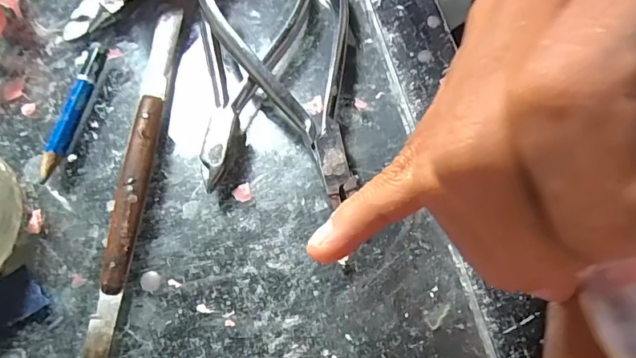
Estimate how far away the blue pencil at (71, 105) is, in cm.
20.4
